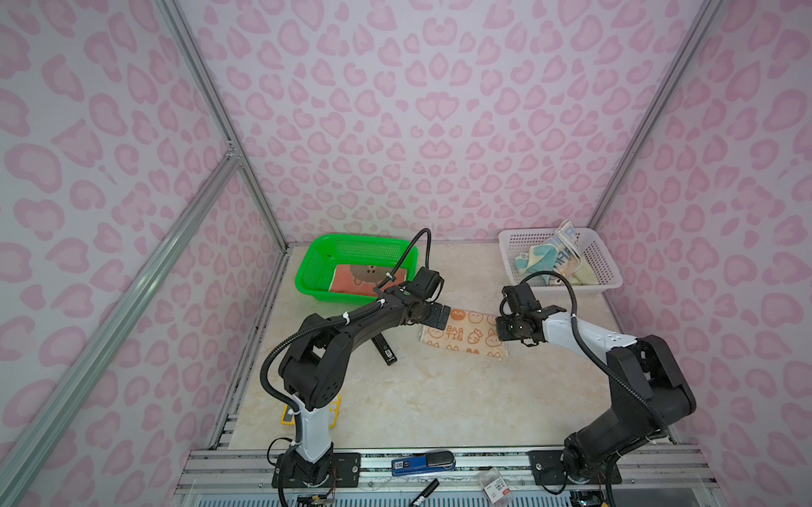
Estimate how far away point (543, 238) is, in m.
1.138
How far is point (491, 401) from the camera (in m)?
0.856
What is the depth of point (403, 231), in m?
1.225
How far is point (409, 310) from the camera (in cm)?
67.3
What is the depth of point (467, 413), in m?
0.834
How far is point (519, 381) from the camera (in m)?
0.890
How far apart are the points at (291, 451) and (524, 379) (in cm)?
61.3
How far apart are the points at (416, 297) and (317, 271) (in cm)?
54.1
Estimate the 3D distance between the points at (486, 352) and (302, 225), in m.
0.812
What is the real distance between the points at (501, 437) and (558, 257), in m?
0.606
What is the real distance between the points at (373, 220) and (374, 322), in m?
0.678
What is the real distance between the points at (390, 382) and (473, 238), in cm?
65.2
